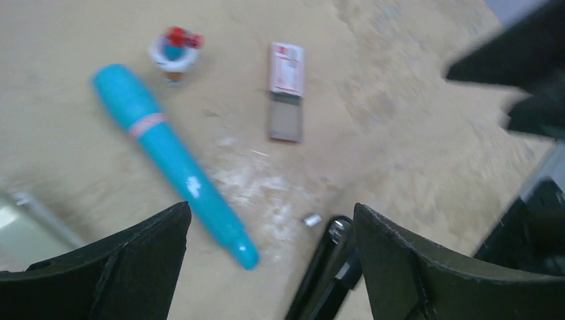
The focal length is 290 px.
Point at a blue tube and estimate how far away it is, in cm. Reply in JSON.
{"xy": [128, 100], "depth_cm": 25.8}
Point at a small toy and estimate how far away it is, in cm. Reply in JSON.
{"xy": [175, 48], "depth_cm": 25.7}
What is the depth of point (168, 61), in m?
0.267
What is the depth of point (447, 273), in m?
0.065
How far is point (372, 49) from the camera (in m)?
0.415
